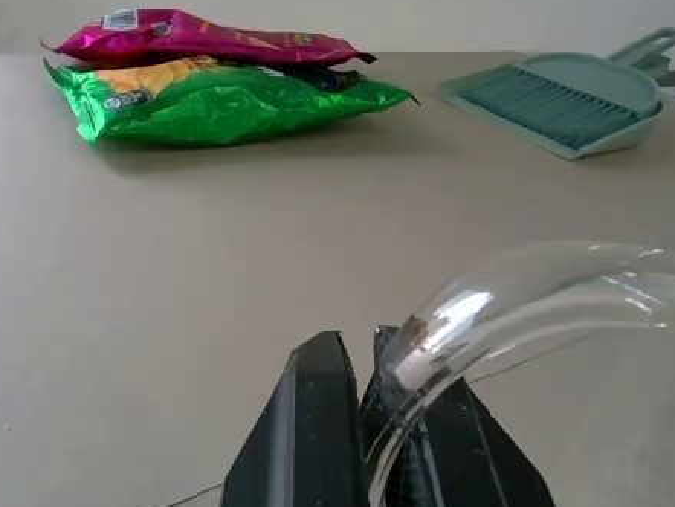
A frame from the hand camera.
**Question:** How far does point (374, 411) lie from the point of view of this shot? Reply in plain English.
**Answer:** It's about 2.9 inches away.

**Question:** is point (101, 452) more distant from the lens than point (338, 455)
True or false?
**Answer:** True

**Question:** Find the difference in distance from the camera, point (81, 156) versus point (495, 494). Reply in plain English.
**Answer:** That's about 9.7 inches.

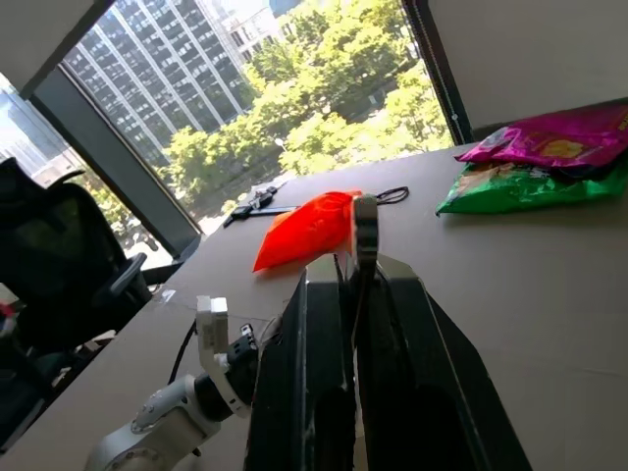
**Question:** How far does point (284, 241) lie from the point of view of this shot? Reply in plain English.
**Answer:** It's about 24.6 inches away.

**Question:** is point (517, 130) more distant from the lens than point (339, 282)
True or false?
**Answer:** True

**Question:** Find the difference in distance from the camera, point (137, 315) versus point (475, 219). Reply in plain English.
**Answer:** That's about 12.2 inches.

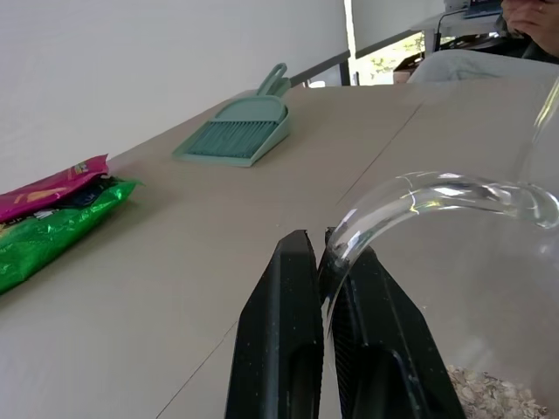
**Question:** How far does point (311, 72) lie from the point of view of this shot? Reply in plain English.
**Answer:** It's about 44.3 inches away.

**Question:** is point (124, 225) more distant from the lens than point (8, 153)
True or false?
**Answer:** False

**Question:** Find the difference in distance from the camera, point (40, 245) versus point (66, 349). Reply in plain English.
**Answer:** That's about 3.3 inches.

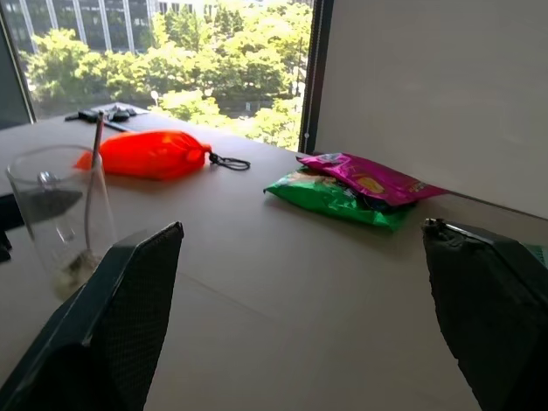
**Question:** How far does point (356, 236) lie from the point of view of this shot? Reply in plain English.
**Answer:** It's about 18.7 inches away.

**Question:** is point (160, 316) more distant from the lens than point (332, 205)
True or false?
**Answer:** False

